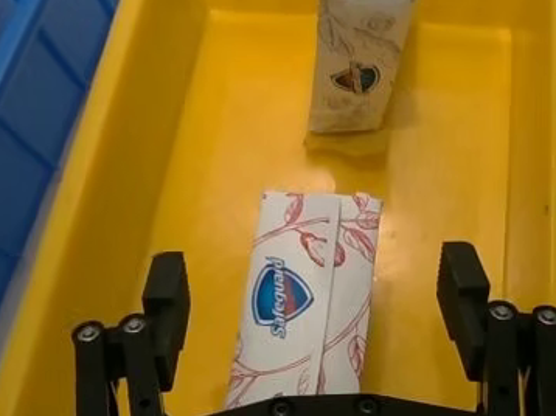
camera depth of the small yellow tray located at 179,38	29.5cm
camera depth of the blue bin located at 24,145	27.7cm
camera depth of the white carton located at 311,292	15.8cm
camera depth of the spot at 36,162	29.1cm
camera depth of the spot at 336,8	20.6cm
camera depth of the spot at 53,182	30.6cm
